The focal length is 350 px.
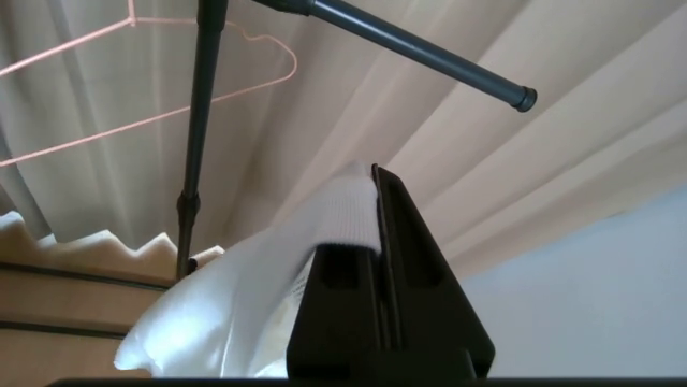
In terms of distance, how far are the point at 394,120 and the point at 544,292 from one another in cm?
75.5

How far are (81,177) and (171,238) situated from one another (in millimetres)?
413

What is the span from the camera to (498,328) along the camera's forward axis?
3.800ft

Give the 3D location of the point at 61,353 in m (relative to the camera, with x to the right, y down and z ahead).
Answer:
(-0.828, 0.466, 1.019)

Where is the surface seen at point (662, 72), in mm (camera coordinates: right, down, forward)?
(531, -203, 574)

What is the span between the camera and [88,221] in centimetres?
112.7

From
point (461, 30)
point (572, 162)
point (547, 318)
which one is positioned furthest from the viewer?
point (547, 318)

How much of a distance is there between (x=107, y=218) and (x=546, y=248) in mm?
1424

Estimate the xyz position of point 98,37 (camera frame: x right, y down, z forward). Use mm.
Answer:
(-381, -246, 538)

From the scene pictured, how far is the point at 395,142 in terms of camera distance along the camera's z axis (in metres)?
0.716

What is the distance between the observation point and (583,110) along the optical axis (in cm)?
64.2

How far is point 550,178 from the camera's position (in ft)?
2.719

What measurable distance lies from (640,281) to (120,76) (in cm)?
120.5

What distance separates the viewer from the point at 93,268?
3.795ft

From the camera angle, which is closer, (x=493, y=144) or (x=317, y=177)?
(x=493, y=144)

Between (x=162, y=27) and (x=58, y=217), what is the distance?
2.597 ft

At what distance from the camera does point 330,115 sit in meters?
0.677

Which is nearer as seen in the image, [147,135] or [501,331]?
[147,135]

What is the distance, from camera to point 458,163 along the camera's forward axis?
2.536 ft

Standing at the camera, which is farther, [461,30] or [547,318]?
[547,318]

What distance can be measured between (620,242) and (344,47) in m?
0.859

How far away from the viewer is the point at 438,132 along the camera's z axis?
0.679 meters

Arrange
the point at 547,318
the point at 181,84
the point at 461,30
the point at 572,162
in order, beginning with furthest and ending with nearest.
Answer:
the point at 547,318, the point at 572,162, the point at 181,84, the point at 461,30
